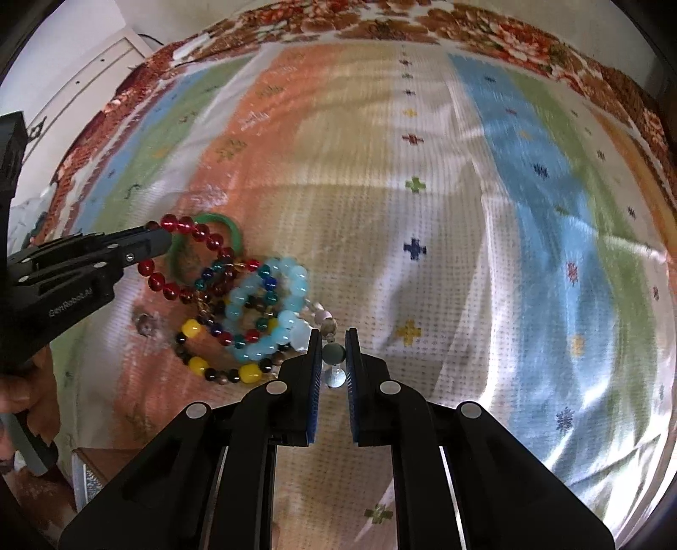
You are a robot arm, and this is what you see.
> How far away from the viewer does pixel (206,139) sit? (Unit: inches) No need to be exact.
Somewhere near 11in.
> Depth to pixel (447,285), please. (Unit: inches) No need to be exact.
It's roughly 6in from the lens.
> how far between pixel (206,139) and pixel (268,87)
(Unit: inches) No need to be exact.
Just about 5in.
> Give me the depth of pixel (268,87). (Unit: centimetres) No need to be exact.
Looks like 30cm.
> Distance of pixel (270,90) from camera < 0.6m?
yes
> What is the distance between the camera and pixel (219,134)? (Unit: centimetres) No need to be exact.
It's about 27cm away.
